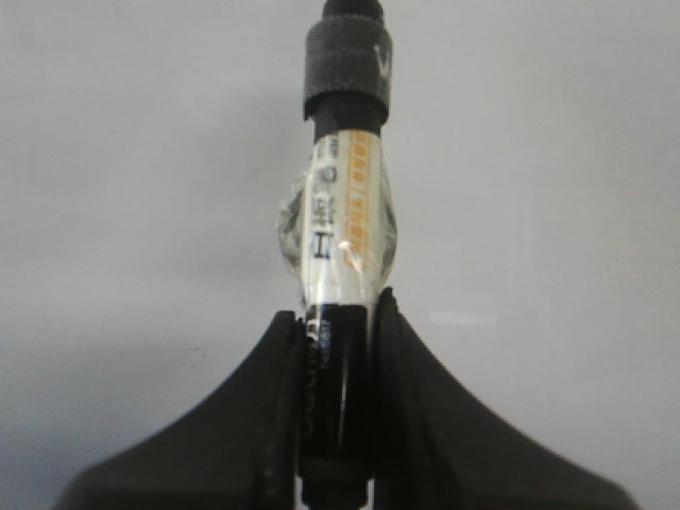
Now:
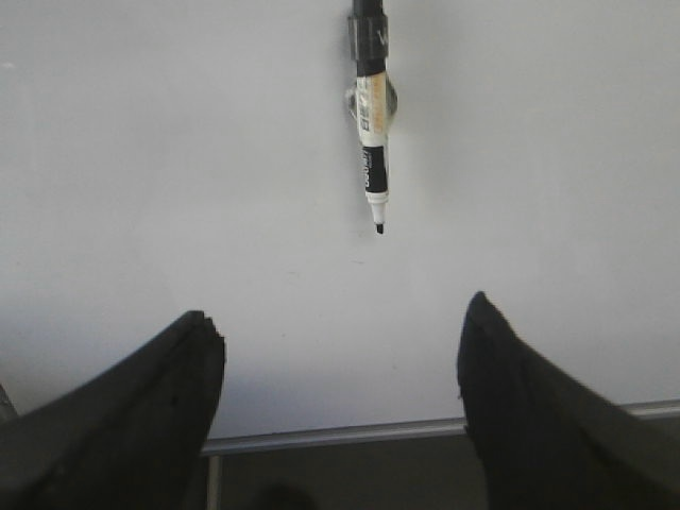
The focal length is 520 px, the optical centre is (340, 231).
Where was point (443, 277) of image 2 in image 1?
hidden
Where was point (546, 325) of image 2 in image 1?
hidden
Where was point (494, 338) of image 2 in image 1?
on the gripper
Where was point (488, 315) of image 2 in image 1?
on the gripper
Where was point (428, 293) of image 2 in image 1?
hidden
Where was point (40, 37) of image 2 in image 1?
out of view
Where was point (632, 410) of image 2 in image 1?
out of view
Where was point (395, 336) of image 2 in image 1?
hidden
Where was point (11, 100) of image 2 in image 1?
out of view
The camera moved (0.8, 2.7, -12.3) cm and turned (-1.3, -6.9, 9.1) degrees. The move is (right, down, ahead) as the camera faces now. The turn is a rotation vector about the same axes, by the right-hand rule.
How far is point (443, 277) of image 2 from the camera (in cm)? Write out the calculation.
Match in image 1: hidden, so can't triangulate
Estimated depth ≈ 37.2 cm
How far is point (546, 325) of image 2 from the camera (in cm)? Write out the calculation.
Match in image 1: hidden, so can't triangulate
Estimated depth ≈ 39.2 cm
